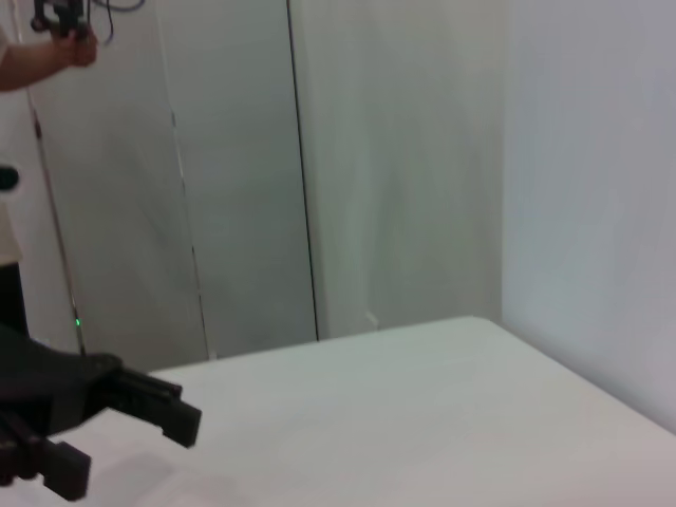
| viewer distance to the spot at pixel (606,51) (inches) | 22.4 |
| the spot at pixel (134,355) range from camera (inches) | 80.8 |
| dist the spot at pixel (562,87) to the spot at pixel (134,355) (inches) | 68.5 |
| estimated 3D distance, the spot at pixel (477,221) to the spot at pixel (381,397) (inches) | 14.0 |
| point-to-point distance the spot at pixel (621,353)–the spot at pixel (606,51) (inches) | 11.0 |
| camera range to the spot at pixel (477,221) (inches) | 34.8 |
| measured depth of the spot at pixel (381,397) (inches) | 24.3 |
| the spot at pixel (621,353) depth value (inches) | 24.3 |
